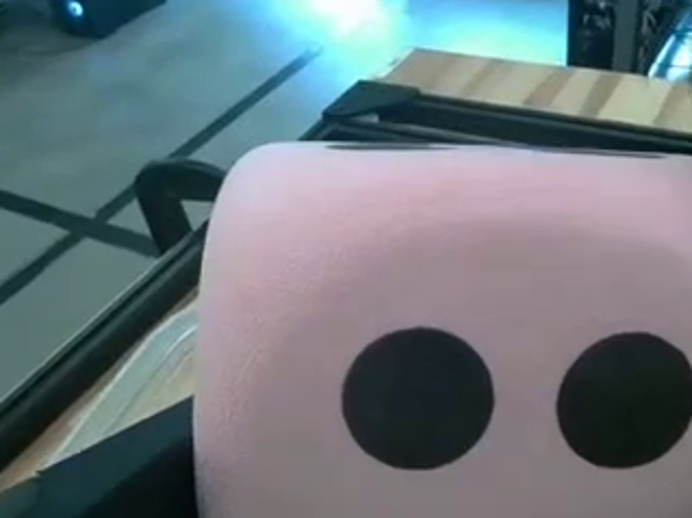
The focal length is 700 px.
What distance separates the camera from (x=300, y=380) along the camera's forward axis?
0.079 m

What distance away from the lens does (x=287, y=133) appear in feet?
8.027

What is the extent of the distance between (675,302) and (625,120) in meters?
0.516

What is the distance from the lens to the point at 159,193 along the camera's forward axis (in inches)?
21.12

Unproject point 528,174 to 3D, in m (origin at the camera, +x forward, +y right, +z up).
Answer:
(0.080, 0.021, 0.010)

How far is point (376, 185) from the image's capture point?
0.081 metres

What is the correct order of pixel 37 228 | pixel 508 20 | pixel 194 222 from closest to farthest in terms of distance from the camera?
1. pixel 194 222
2. pixel 37 228
3. pixel 508 20

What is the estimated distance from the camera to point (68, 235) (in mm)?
2175

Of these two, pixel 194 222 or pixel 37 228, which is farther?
pixel 37 228

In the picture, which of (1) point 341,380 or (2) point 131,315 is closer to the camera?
(1) point 341,380

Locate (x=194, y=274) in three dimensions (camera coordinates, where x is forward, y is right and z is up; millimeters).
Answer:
(484, -99, -11)

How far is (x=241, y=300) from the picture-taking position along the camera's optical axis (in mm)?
80

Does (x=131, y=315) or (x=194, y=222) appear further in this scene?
(x=194, y=222)

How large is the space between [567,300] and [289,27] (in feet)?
10.689

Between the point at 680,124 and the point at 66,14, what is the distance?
134.35 inches

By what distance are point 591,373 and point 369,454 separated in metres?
0.027

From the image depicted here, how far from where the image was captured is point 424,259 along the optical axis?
0.077 metres

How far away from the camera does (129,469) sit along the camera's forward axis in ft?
0.256

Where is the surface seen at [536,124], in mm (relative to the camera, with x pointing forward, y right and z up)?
(536, 149, 104)

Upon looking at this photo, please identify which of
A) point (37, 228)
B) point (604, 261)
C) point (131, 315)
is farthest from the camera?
point (37, 228)

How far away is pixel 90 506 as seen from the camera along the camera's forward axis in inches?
2.74

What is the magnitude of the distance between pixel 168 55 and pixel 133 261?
141.0 centimetres

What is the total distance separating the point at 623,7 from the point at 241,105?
1438 mm
